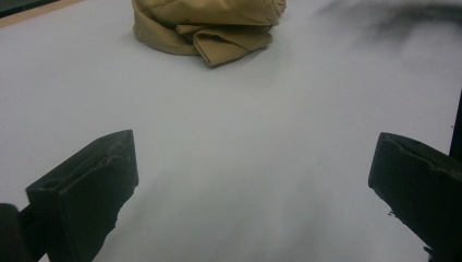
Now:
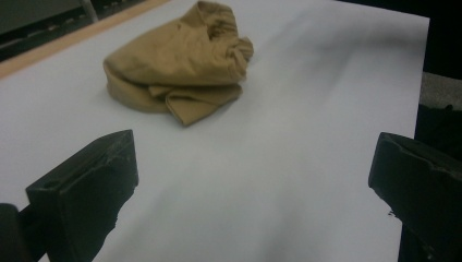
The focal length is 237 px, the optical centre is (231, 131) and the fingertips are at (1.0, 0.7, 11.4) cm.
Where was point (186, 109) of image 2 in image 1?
[214, 49]
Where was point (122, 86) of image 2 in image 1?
[150, 25]
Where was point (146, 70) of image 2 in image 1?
[176, 4]
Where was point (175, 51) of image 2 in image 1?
out of view
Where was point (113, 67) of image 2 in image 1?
[142, 2]
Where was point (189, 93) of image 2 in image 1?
[218, 32]
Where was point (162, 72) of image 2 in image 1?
[193, 5]
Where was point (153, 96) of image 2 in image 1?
[180, 34]
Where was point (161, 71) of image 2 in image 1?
[192, 4]
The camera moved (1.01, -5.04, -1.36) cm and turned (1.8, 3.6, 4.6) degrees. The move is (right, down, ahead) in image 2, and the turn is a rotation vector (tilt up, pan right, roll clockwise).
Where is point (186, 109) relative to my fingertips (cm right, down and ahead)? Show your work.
In image 1: (214, 49)
Lens distortion: small
With the camera's turn undone = (214, 49) rotated by (-1.8, -3.6, -4.6) degrees = (193, 59)
Parallax in y = 59 - 109 = -50 px
Pixels from centre = 59 - 131 = -72 px
Depth = (focal length * move down - pixels from centre * move ahead) / parallax = (237 * (-5.04) - (-72) * (-1.36)) / (-50) = (-1194.48 - 97.92) / (-50) = -1292.4 / (-50) = 25.8 cm
Right of the camera = (x - centre x) * depth / focal length = (186 - 231) * 25.8 / 237 = -4.9 cm
Down from the camera = (y - centre y) * depth / focal length = (109 - 131) * 25.8 / 237 = -2.4 cm
Offset = (right, down, depth) - fingertips = (-4.9, -2.4, 25.8) - (1.0, 0.7, 11.4) = (-5.9, -3.1, 14.4) cm
Would the fingertips close on that exact spot? no
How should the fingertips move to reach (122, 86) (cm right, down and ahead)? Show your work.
In image 1: (150, 25)
Lens distortion: small
With the camera's turn undone = (150, 25) rotated by (-1.8, -3.6, -4.6) degrees = (126, 39)
Parallax in y = 39 - 86 = -47 px
Pixels from centre = 39 - 131 = -92 px
Depth = (focal length * move down - pixels from centre * move ahead) / parallax = (237 * (-5.04) - (-92) * (-1.36)) / (-47) = (-1194.48 - 125.12) / (-47) = -1319.6 / (-47) = 28.1 cm
Right of the camera = (x - centre x) * depth / focal length = (122 - 231) * 28.1 / 237 = -12.9 cm
Down from the camera = (y - centre y) * depth / focal length = (86 - 131) * 28.1 / 237 = -5.3 cm
Offset = (right, down, depth) - fingertips = (-12.9, -5.3, 28.1) - (1.0, 0.7, 11.4) = (-13.9, -6.0, 16.7) cm
Would the fingertips close on that exact spot? no
